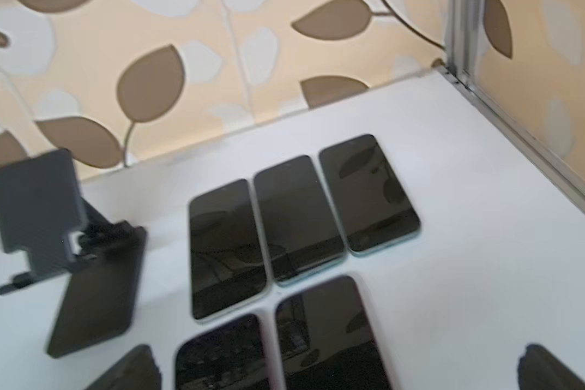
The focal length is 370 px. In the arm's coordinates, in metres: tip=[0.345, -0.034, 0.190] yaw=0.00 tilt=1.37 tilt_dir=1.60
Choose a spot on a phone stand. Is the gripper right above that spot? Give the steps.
Phone stand: pixel (43, 209)
Going straight down, the gripper lands: below the image
Gap right in the image ≈ -0.257 m
Gap up in the image ≈ 0.170 m
Image right, in the arm's axes = (cos(yaw), sin(yaw)) = (cos(0.00), sin(0.00)) = (1.000, 0.000)
Image up, in the arm's axes = (-sin(yaw), cos(yaw)) = (0.000, 1.000)
Move = gap right · image right + gap up · image up = -0.257 · (1.000, 0.000) + 0.170 · (0.000, 1.000) = (-0.257, 0.170) m
Target = tip + move = (0.345, -0.034) + (-0.257, 0.170) = (0.088, 0.136) m
Distance to move = √((-0.257)² + 0.170²) = 0.308 m
Lined up (within 0.02 m)? 0.308 ≥ 0.02, so no
